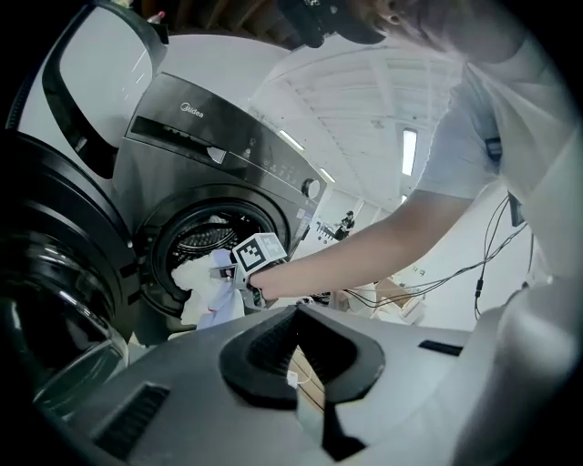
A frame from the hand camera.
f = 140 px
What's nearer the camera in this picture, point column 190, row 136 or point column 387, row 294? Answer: Point column 190, row 136 is closest.
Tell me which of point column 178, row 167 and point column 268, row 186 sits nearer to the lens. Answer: Point column 178, row 167, I think.
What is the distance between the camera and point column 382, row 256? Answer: Roughly 20.7 centimetres.
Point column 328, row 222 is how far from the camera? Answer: The depth is 609.0 centimetres.
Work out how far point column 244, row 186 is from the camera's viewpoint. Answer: 30.1 centimetres, roughly.
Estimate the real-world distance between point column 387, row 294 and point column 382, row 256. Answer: Just about 242.3 centimetres.
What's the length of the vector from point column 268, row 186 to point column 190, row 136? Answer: The distance is about 20.6 centimetres.
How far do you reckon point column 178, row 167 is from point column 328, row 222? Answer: Around 618.7 centimetres.
